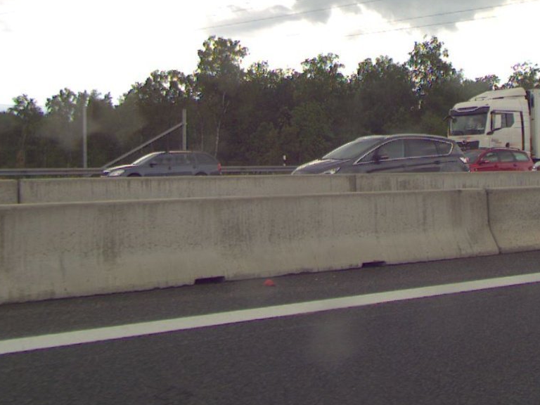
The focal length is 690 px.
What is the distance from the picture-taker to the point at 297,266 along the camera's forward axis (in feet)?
24.3

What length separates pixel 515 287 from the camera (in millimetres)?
7000

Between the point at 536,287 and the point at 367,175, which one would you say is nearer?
the point at 536,287

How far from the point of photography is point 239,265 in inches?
279

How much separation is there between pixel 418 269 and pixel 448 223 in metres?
1.24

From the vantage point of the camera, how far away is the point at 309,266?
7459 millimetres

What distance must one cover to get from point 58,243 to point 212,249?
1.50m

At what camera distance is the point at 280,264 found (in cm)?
731

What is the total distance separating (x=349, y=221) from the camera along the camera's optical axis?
7.90 metres

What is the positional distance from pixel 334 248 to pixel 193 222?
1649 millimetres

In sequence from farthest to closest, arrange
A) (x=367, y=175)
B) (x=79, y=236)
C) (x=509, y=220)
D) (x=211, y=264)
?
(x=367, y=175), (x=509, y=220), (x=211, y=264), (x=79, y=236)

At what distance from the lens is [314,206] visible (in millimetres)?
7681

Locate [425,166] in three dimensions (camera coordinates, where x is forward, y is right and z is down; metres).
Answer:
(13.99, 3.17, -0.70)

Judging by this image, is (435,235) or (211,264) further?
(435,235)

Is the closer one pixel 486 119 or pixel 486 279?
pixel 486 279

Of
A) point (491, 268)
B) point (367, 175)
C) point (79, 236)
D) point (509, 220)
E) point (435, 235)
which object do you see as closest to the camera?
point (79, 236)

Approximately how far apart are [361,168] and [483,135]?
16.6 meters

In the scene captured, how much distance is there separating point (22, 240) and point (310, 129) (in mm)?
70354

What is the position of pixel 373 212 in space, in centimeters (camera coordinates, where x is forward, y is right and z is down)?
(809, 121, 11)

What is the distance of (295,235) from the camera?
7.52 m

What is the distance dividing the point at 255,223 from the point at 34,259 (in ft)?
7.22

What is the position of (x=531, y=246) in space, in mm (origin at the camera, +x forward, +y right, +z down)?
(9103, 3445, 545)

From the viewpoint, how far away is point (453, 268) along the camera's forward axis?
25.1 feet
